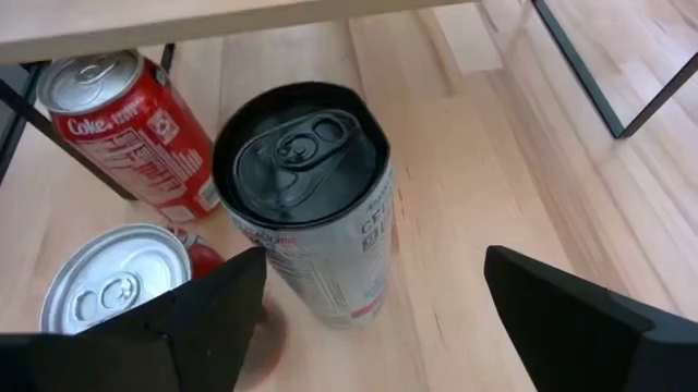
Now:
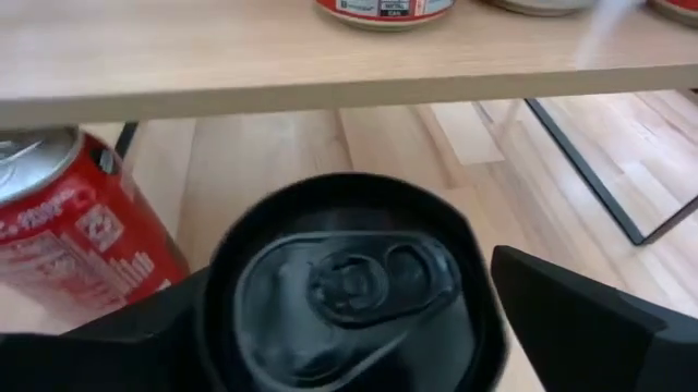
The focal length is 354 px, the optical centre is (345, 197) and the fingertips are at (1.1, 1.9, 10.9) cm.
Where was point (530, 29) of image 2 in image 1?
out of view
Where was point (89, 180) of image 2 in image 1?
[151, 91]
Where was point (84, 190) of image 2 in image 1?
[149, 98]
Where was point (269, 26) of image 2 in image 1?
out of view
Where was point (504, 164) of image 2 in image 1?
[503, 72]
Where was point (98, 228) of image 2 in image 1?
[162, 126]
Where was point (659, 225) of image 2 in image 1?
[640, 112]
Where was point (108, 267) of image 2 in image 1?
[171, 158]
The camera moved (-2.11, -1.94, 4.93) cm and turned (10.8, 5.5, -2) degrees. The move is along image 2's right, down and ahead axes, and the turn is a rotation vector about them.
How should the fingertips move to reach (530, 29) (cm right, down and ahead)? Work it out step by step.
Same point in image 1: out of view, so can't triangulate
Depth ≈ 15.2 cm
Right of the camera ≈ 8.1 cm
Down from the camera ≈ -7.3 cm
Offset = (right, down, depth) - fingertips = (8.1, -7.3, 15.2) - (1.1, 1.9, 10.9) = (7.0, -9.2, 4.3) cm
Is that point where the fingertips would close? no
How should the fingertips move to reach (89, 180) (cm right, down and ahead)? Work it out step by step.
Same point in image 1: (151, 91)
Lens distortion: small
Corrected for the turn = (151, 91) rotated by (-10.8, -5.5, 2) degrees = (116, 149)
Disparity in y = 149 - 180 = -31 px
Pixels from centre = 149 - 197 = -48 px
Depth = (focal length · move down - pixels from centre · move ahead) / disparity = (354 · (-1.94) - (-48) · 4.93) / (-31) = (-686.76 - (-236.64)) / (-31) = -450.12 / (-31) = 14.5 cm
Right of the camera = (x - centre x) · depth / focal length = (89 - 345) · 14.5 / 354 = -10.5 cm
Down from the camera = (y - centre y) · depth / focal length = (180 - 197) · 14.5 / 354 = -0.7 cm
Offset = (right, down, depth) - fingertips = (-10.5, -0.7, 14.5) - (1.1, 1.9, 10.9) = (-11.6, -2.6, 3.6) cm
Is that point where the fingertips would close? no
